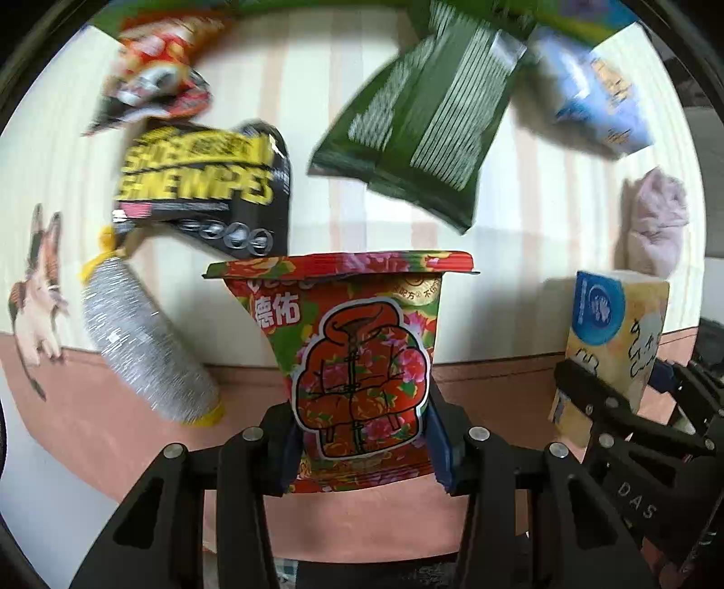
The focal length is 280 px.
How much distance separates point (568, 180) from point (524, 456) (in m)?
0.160

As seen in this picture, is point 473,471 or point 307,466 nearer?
point 473,471

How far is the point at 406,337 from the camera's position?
8.2cm

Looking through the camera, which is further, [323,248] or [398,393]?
[323,248]

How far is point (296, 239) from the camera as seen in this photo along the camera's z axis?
0.126m

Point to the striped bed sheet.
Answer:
(316, 91)

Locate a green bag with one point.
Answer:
(420,135)

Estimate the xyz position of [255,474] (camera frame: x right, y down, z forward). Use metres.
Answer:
(-0.030, 0.049, 0.061)

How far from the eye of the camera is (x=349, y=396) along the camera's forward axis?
8.3cm

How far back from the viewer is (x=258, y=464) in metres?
0.066

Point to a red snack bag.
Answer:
[153, 73]

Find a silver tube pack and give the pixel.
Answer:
(145, 344)

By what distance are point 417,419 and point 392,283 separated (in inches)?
1.92

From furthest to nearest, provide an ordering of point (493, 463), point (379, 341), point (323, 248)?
1. point (323, 248)
2. point (379, 341)
3. point (493, 463)

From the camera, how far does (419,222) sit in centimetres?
12.9

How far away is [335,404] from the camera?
8.3 centimetres

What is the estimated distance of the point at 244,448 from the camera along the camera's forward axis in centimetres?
6.6

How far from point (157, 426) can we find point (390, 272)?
19.3cm

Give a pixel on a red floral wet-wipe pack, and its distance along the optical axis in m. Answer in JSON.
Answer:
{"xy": [362, 362], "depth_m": 0.081}

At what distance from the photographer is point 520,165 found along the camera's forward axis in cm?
12.7

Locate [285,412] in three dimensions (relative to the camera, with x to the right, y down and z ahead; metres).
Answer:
(-0.027, 0.040, 0.087)

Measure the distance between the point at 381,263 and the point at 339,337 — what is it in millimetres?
24
